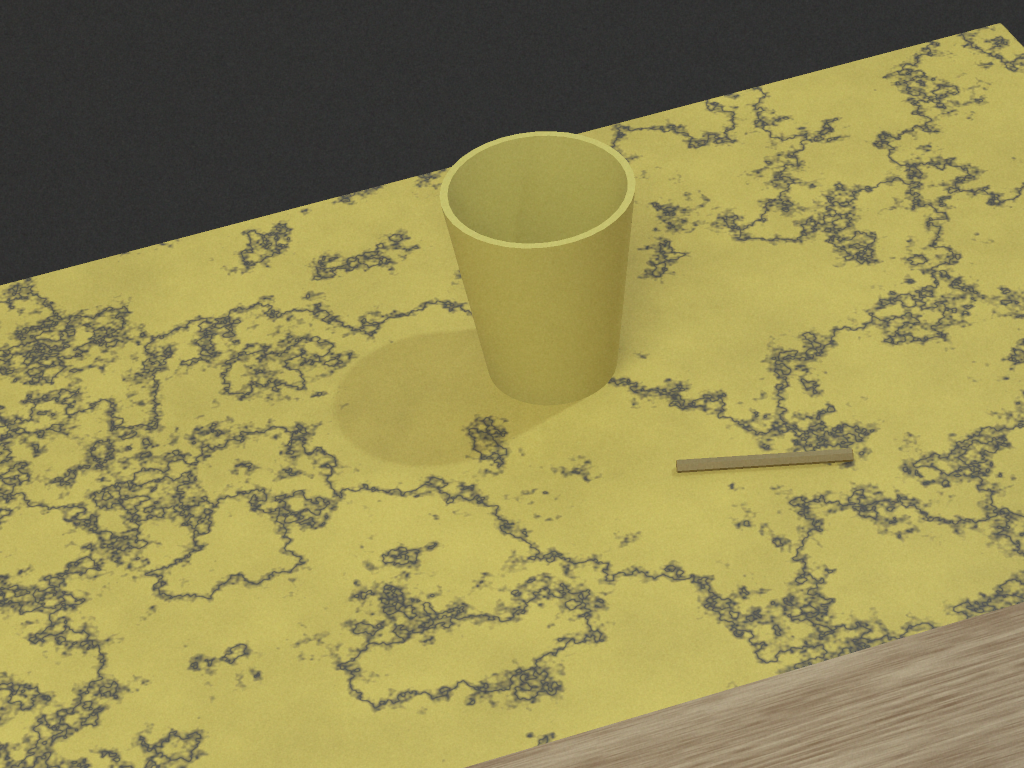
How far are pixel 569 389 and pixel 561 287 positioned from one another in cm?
5.8

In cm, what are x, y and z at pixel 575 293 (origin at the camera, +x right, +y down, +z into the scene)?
(2.4, -3.4, 94.9)

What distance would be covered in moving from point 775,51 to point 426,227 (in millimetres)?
1811

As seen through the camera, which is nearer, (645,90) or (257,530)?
(257,530)

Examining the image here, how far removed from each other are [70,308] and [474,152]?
20.4cm

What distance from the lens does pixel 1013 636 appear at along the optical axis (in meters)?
0.88

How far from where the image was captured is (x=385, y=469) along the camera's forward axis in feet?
3.19

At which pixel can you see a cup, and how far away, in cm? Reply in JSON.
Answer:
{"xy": [546, 287], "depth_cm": 94.4}

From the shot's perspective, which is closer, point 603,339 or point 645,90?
point 603,339

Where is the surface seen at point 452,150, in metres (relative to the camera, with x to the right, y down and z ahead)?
(-0.065, -0.257, 2.743)

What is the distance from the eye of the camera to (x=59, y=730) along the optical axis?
882 millimetres

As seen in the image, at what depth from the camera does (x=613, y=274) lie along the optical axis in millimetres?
958

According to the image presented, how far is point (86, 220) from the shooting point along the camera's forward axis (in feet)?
8.85

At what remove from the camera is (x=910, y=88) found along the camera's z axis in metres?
1.14

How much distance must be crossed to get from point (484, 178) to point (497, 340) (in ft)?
0.21

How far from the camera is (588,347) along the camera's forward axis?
0.97 metres

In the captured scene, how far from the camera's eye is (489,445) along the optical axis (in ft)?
3.21
